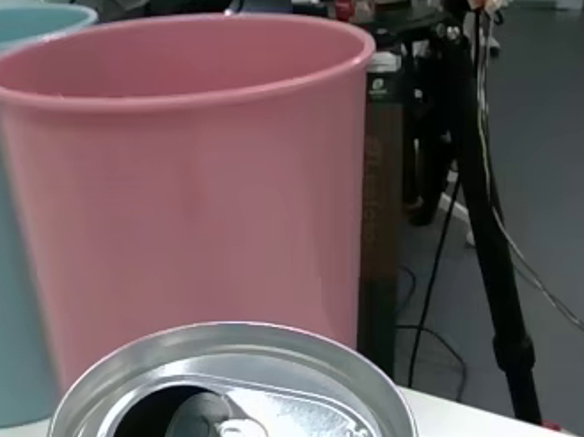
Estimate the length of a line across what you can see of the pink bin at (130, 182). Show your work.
Physical size ≈ 13.7 cm
Edge pixels: (20, 215), (361, 165)
Size in the image = sqrt((361 - 20)^2 + (215 - 165)^2) = 345 px
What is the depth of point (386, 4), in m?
0.736
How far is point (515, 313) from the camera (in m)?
0.919
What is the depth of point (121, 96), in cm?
36.9
